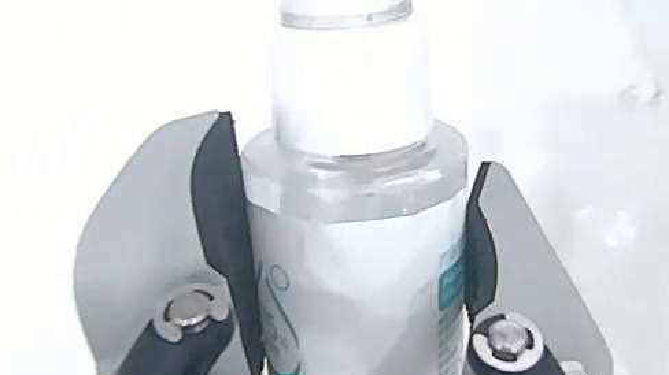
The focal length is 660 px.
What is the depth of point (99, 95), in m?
0.402
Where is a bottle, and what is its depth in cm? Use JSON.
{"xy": [357, 182], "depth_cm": 10.6}
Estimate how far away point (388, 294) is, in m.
0.112
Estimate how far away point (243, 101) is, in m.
0.394
